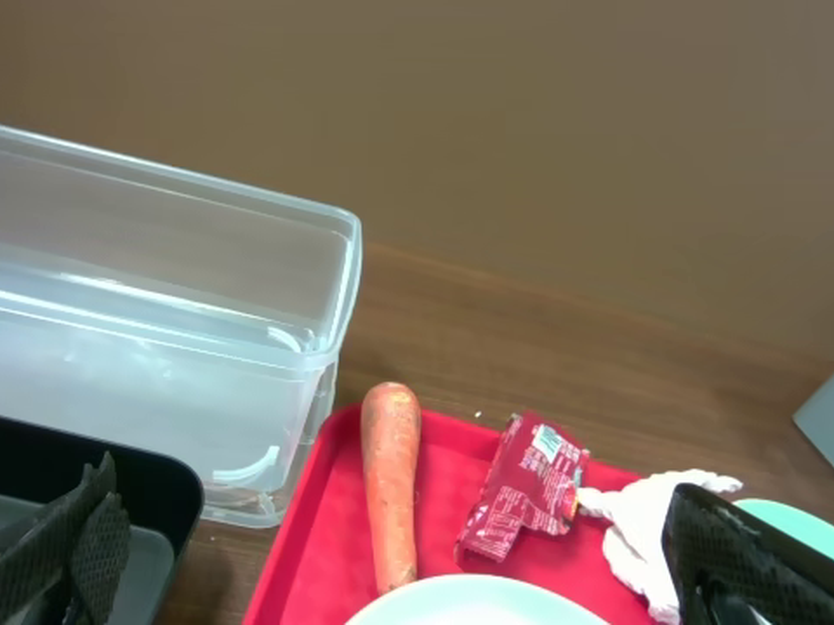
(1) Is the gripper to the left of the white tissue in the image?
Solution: Yes
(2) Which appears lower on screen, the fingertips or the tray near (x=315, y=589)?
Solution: The tray near (x=315, y=589)
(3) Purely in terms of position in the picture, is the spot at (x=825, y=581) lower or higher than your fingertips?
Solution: Lower
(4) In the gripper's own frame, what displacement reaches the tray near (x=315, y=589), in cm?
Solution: 3.6 centimeters to the left / 15.6 centimeters down / 10.6 centimeters forward
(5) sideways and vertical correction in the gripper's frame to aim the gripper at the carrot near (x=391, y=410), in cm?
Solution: 0.2 centimeters to the left / 12.0 centimeters down
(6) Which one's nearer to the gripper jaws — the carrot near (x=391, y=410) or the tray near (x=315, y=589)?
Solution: The tray
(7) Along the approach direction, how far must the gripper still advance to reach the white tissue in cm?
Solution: Around 16.7 centimeters
